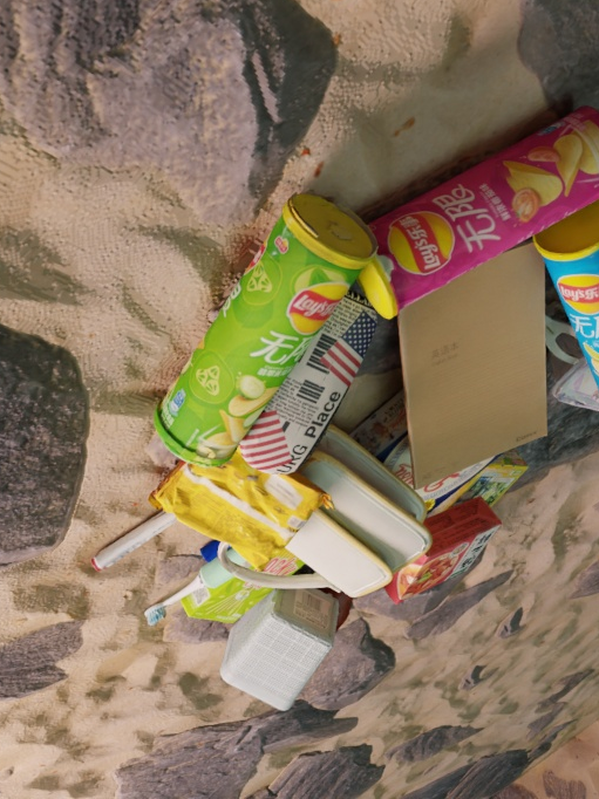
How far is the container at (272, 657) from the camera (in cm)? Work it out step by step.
Endpoints: (324, 590), (264, 703)
Actual size: about 14.0 cm
Size in pixels = sqrt((324 - 264)^2 + (703 - 590)^2) = 128 px
Focal length: about 1080 px
Distance = focal length * actual size / size in pixels = 1080 * 14.0 / 128 = 118.1 cm
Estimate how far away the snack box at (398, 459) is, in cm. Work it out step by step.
Endpoints: (382, 404), (467, 489)
Actual size: about 12.1 cm
Size in pixels = sqrt((467 - 382)^2 + (489 - 404)^2) = 120 px
Distance = focal length * actual size / size in pixels = 1080 * 12.1 / 120 = 108.9 cm
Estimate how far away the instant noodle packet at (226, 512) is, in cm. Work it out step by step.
Endpoints: (165, 479), (288, 552)
Actual size: about 12.2 cm
Size in pixels = sqrt((288 - 165)^2 + (552 - 479)^2) = 143 px
Distance = focal length * actual size / size in pixels = 1080 * 12.2 / 143 = 92.1 cm
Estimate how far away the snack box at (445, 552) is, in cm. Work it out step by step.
Endpoints: (386, 586), (499, 526)
Actual size: about 14.3 cm
Size in pixels = sqrt((499 - 386)^2 + (586 - 526)^2) = 128 px
Distance = focal length * actual size / size in pixels = 1080 * 14.3 / 128 = 120.7 cm
